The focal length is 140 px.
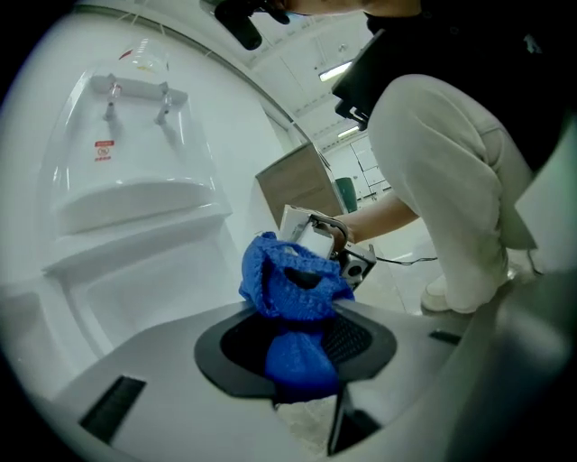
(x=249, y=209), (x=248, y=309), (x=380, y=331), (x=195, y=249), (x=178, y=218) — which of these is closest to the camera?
(x=380, y=331)

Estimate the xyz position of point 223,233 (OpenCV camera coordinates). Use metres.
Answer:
(-0.136, 0.008, 0.260)

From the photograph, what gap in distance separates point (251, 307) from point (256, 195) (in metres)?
0.86

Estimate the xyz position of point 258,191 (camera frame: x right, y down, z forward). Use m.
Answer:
(-0.216, -0.258, 0.892)

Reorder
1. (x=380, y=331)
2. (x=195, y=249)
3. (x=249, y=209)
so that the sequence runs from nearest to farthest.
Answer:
(x=380, y=331), (x=195, y=249), (x=249, y=209)

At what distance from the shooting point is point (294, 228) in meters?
0.19

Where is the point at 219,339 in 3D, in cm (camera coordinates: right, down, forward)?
(-3.2, 5.0, 4.7)

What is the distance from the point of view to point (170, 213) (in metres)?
0.15

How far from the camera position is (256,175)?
901 mm

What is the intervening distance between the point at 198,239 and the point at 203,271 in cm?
5.6

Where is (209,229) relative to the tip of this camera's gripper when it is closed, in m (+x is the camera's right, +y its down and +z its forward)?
(-0.155, -0.053, 0.118)

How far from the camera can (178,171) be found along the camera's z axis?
0.19m

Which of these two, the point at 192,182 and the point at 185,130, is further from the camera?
the point at 185,130

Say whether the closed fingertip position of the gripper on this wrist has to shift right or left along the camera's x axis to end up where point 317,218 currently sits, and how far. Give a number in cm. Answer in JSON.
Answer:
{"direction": "right", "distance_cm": 2.9}

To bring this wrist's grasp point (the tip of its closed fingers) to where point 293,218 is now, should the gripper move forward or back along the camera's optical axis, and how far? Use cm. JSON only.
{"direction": "forward", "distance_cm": 8.1}

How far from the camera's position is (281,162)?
82.5 cm

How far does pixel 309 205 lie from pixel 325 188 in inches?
5.67

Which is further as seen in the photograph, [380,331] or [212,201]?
[212,201]

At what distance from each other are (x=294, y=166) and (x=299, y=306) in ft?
2.81

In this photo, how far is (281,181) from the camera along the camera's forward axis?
0.85 m

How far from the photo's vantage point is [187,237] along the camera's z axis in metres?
0.19

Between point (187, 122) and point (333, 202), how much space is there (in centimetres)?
75.1

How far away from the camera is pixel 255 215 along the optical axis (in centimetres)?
79.7

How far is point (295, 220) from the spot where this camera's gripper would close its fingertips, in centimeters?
10.4

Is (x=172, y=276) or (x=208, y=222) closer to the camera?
(x=172, y=276)

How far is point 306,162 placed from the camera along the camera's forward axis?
777mm

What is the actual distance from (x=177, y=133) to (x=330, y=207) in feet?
2.52
